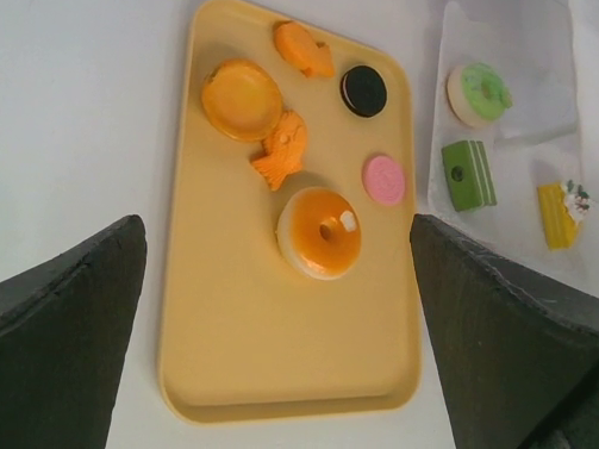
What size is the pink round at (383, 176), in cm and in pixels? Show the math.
Actual size ≈ 4.4 cm
Edges: (383, 155), (383, 204)
Apparent size = 204 − 155 = 49 px
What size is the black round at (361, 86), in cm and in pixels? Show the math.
Actual size ≈ 4.6 cm
Edges: (352, 68), (375, 114)
Apparent size = √((375 − 352)² + (114 − 68)²) = 51 px
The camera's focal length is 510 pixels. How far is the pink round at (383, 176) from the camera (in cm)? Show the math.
Depth = focal length × actual size ÷ apparent size = 510 × 4.4 ÷ 49 = 45.8 cm
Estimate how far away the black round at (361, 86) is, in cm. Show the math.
Depth = focal length × actual size ÷ apparent size = 510 × 4.6 ÷ 51 = 46.0 cm
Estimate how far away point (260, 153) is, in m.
0.397
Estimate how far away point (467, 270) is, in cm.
10.5
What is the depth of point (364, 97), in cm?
45.8
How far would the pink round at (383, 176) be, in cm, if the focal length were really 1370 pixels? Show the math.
Depth = focal length × actual size ÷ apparent size = 1370 × 4.4 ÷ 49 = 123.0 cm
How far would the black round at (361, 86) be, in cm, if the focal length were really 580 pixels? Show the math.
Depth = focal length × actual size ÷ apparent size = 580 × 4.6 ÷ 51 = 52.3 cm
